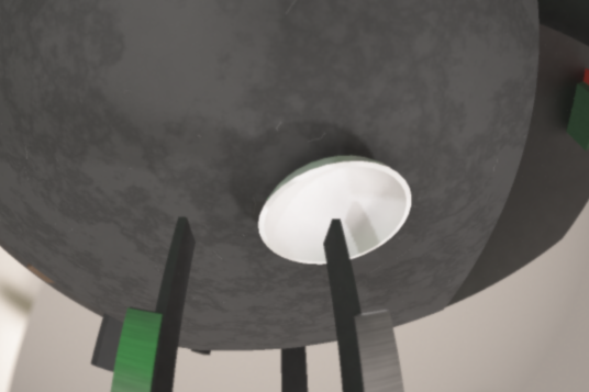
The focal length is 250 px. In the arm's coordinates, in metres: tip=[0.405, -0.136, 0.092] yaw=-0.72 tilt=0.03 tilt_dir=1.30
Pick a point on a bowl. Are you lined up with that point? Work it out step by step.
Bowl: pixel (334, 196)
Spot straight below the gripper: (260, 170)
Error right in the picture ≈ 0.048 m
Error up in the picture ≈ -0.019 m
Picture right, in the arm's axes = (cos(yaw), sin(yaw)) = (cos(-0.72), sin(-0.72)) = (0.752, -0.659)
Picture up, in the arm's axes = (-sin(yaw), cos(yaw)) = (0.659, 0.752)
Move = error right · picture right + error up · picture up = 0.048 · (0.752, -0.659) + (-0.019) · (0.659, 0.752) = (0.024, -0.046) m
Target = tip + move = (0.405, -0.136) + (0.024, -0.046) = (0.429, -0.182) m
Distance to move = √(0.024² + (-0.046)²) = 0.052 m
Lined up (within 0.02 m)? 0.052 ≥ 0.02, so no
